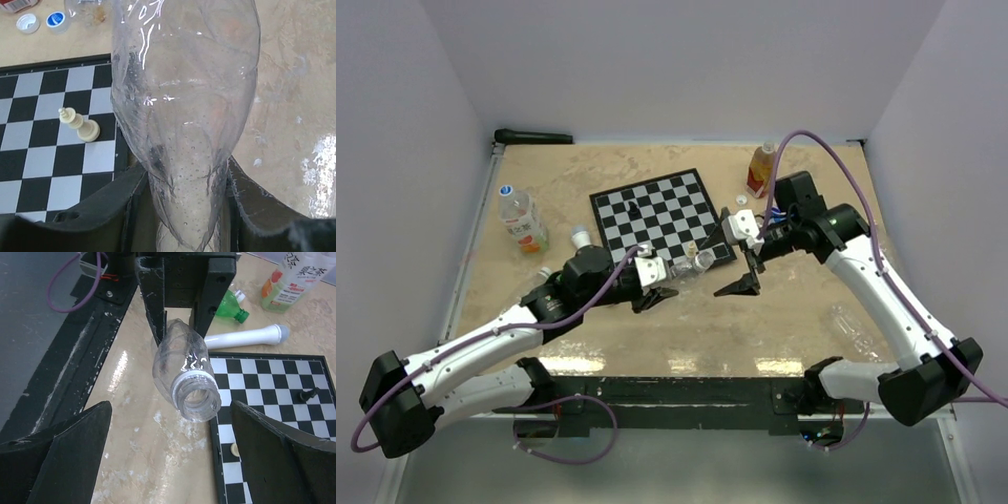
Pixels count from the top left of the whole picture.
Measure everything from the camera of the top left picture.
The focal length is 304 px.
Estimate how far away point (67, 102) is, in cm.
37.2
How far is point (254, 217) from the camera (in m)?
0.07
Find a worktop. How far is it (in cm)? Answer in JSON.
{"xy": [302, 73], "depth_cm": 37.5}
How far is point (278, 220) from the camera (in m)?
0.07
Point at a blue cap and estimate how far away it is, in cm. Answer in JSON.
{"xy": [56, 19], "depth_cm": 44.5}
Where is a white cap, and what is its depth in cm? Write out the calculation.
Pixel: (27, 24)
Edges: (20, 31), (36, 16)
Size in pixels = √((36 − 20)² + (31 − 16)²) = 22 px
Physical size ≈ 3.3 cm
Distance from the camera = focal length × physical size ÷ size in pixels = 304 × 3.3 ÷ 22 = 45.6 cm
